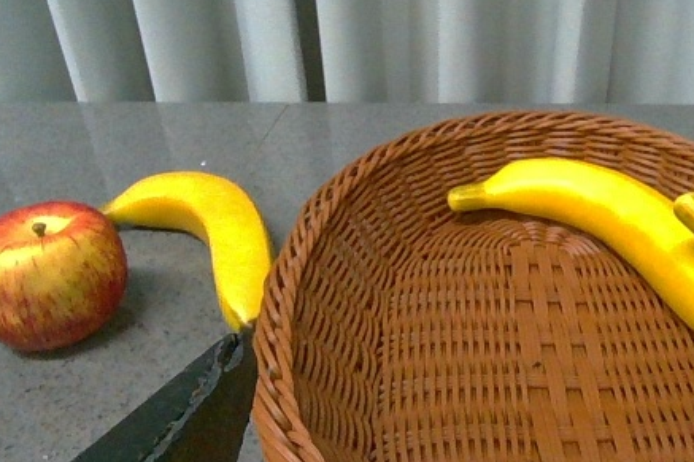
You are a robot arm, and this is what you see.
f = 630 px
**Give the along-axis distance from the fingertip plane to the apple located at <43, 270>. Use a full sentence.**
The approach-axis offset between the TCP and the apple located at <43, 270> is 16.9cm.

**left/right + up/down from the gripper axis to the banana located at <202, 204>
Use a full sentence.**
The alignment correction needed for the banana located at <202, 204> in gripper coordinates is 15.7cm left and 12.6cm down.

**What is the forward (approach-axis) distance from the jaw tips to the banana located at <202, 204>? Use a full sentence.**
Only counting the approach direction, the banana located at <202, 204> is forward of the fingertip plane by 26.1cm.

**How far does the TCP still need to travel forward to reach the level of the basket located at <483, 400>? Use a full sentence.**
Looking down the gripper's axis, the fingertips are behind the basket located at <483, 400> by 12.2cm.

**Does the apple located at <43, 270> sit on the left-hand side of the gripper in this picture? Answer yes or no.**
yes

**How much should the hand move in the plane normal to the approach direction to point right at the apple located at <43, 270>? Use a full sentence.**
To center the apple located at <43, 270> on the tool axis, the gripper moves 20.0cm left and 11.0cm down.

